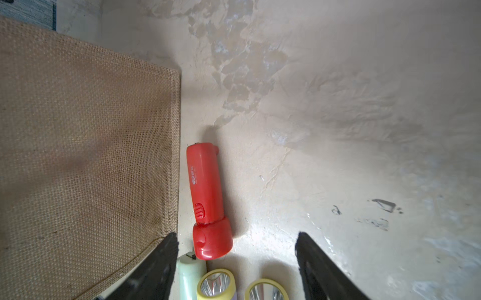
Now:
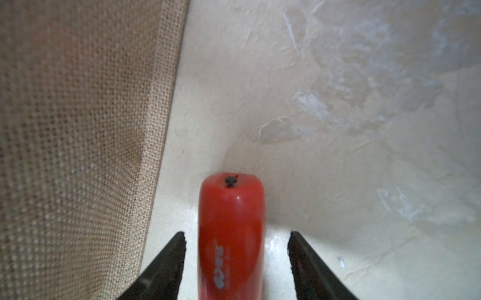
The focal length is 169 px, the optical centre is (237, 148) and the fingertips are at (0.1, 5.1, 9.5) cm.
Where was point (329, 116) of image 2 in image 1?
[237, 108]
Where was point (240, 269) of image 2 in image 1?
[199, 175]
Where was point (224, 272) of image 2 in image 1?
[194, 176]
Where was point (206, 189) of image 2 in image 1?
[187, 148]
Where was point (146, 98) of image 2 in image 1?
[170, 125]
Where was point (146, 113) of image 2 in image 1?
[171, 131]
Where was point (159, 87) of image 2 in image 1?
[174, 119]
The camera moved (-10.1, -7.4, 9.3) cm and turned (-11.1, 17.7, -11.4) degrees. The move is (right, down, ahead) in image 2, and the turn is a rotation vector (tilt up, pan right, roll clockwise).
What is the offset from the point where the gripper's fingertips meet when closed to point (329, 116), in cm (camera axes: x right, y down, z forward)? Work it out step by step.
In image 1: (237, 108)
Lens distortion: small
With the camera's turn undone = (237, 108) rotated by (11.1, -17.7, 11.4) degrees = (194, 64)
Disparity in x = 194 - 329 = -135 px
Pixels from centre = 194 - 237 = -43 px
Depth = (focal length * move right - pixels from centre * move ahead) / disparity = (169 * (-10.1) - (-43) * 9.3) / (-135) = (-1706.9 - (-399.9)) / (-135) = -1307 / (-135) = 9.7 cm
Right of the camera = (x - centre x) * depth / focal length = (329 - 237) * 9.7 / 169 = 5.3 cm
Down from the camera = (y - centre y) * depth / focal length = (116 - 148) * 9.7 / 169 = -1.8 cm
Offset = (right, down, depth) - fingertips = (5.3, -1.8, 9.7) - (0.1, 5.1, 9.5) = (5.2, -6.9, 0.2) cm
Is that point where the fingertips would close? no
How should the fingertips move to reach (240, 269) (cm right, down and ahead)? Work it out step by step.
In image 1: (199, 175)
Lens distortion: small
With the camera's turn undone = (199, 175) rotated by (11.1, -17.7, 11.4) degrees = (137, 129)
Disparity in y = 129 - 269 = -140 px
Pixels from centre = 129 - 148 = -19 px
Depth = (focal length * move down - pixels from centre * move ahead) / disparity = (169 * (-7.4) - (-19) * 9.3) / (-140) = (-1250.6 - (-176.7)) / (-140) = -1073.9 / (-140) = 7.7 cm
Right of the camera ≈ 0.1 cm
Down from the camera ≈ 5.1 cm
Offset = (right, down, depth) - fingertips = (0.1, 5.1, 7.7) - (0.1, 5.1, 9.5) = (0.0, 0.0, -1.8) cm
Is that point where the fingertips would close? yes
